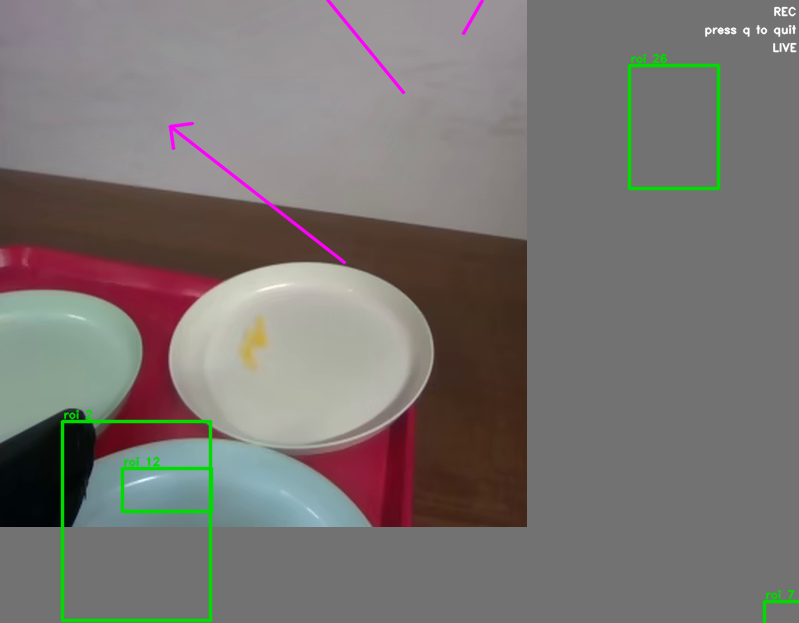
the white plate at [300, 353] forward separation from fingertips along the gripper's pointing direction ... 22.4 cm
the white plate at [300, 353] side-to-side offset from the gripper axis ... left: 1.3 cm
